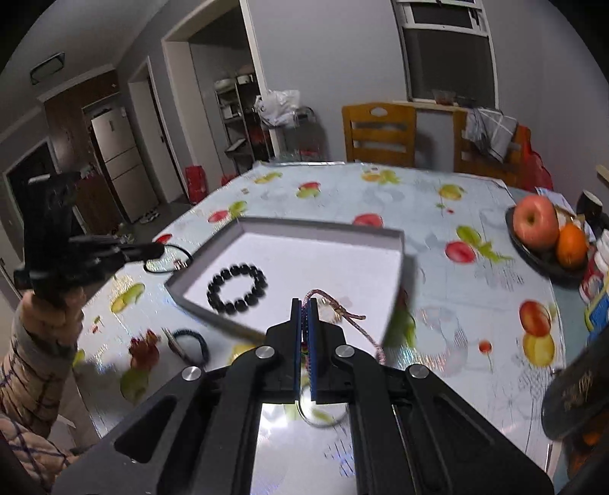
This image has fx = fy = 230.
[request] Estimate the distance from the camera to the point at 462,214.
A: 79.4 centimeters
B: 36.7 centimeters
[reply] B
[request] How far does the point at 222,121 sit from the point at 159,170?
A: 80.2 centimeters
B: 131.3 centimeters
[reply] B
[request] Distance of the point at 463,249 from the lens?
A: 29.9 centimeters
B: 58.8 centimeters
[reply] A
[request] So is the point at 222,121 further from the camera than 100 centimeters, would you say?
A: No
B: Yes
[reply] B
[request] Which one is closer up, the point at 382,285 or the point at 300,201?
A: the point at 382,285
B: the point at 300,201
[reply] A
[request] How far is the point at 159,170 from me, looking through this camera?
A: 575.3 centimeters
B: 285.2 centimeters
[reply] B
